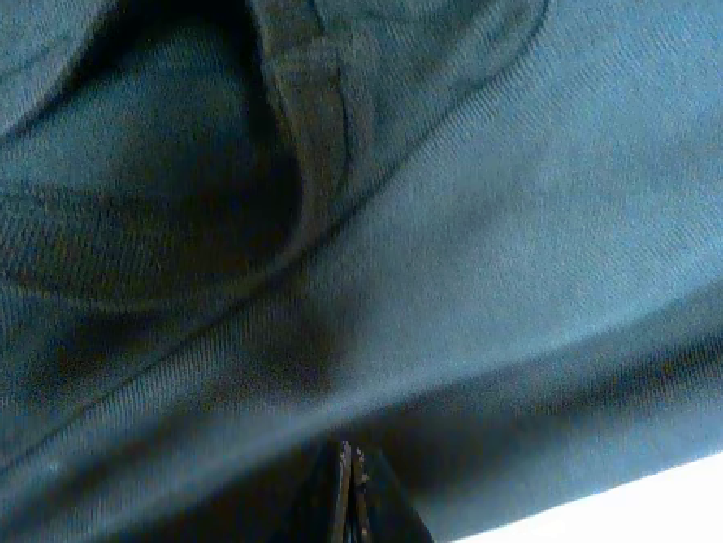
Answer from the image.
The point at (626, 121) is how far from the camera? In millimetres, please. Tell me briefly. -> 116 millimetres or so.
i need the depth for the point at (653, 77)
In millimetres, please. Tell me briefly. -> Roughly 114 millimetres.
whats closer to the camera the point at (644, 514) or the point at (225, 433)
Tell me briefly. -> The point at (225, 433).
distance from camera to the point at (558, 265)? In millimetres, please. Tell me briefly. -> Approximately 122 millimetres.
